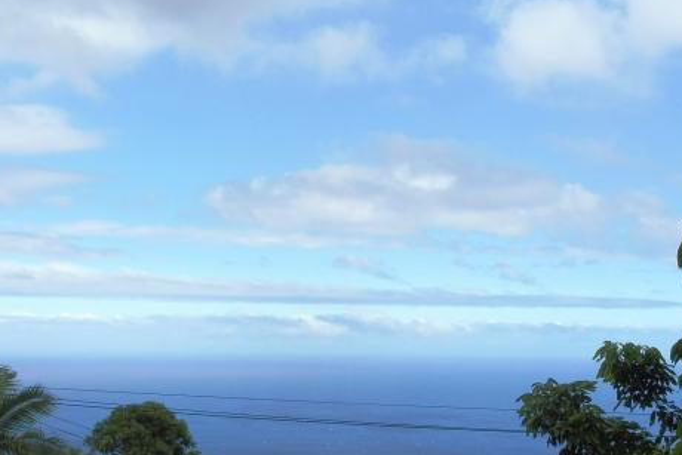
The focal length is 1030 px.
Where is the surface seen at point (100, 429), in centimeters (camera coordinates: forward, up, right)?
(2299, -455, -543)

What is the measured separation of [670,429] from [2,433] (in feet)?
55.3

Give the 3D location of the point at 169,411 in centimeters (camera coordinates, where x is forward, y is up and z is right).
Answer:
(2337, -420, -392)

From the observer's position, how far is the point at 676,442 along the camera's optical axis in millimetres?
5846

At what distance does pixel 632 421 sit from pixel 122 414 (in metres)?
18.2

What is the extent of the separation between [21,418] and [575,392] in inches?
646

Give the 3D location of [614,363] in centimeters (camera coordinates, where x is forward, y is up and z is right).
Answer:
(624, -82, 164)

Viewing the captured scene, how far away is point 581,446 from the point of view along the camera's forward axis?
629 centimetres

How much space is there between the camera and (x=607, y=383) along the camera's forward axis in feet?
21.1

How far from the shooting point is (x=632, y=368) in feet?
20.6

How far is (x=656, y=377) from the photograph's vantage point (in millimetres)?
6309

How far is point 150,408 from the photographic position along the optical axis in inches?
911

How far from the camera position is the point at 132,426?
74.2 ft

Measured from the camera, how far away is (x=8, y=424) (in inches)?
805

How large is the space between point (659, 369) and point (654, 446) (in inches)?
19.2

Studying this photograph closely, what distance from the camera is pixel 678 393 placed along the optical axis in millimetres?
6307
